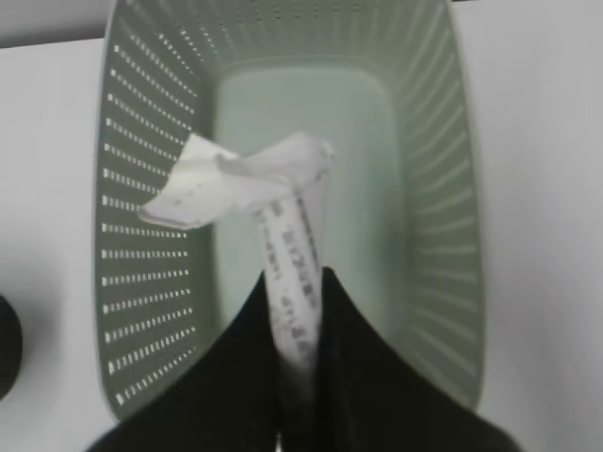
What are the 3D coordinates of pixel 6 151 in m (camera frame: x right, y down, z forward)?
(-0.180, -0.035, 0.283)

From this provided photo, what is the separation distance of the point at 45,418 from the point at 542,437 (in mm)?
271

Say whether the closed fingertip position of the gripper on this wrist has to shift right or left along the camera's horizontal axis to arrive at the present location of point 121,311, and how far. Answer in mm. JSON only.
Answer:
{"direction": "left", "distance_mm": 76}

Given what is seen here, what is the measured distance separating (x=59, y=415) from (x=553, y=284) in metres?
0.283

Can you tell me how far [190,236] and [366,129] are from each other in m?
0.118

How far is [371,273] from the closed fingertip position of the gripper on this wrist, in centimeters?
14.7

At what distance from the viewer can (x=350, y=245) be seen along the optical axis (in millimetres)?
265

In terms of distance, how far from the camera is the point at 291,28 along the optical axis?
258 millimetres

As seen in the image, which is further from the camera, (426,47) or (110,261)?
(426,47)

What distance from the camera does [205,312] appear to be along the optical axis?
0.845 feet

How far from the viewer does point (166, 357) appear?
0.716 ft

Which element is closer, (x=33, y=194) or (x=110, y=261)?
(x=110, y=261)

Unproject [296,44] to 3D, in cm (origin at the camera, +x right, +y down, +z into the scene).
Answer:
(-0.4, -9.5, 27.0)

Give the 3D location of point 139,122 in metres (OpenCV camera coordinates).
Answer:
(-0.080, -0.042, 0.228)

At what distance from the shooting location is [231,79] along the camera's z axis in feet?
0.921

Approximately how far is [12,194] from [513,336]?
29.9 centimetres

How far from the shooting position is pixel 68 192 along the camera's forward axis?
277 millimetres

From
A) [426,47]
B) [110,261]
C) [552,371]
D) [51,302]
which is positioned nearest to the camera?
[110,261]

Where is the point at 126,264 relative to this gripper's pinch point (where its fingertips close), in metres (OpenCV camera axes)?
(-0.078, 0.000, 0.087)

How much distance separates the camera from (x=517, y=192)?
0.260 metres

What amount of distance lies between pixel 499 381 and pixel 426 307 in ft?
0.197

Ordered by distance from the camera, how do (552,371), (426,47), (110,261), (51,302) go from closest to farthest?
(110,261) < (426,47) < (552,371) < (51,302)

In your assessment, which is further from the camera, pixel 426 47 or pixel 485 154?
pixel 485 154

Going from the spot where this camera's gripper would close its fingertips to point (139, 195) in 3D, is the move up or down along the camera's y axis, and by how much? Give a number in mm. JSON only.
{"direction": "up", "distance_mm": 32}

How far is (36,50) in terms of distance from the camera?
11.42 inches

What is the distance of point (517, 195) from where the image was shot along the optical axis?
0.852ft

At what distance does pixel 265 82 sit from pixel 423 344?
173 mm
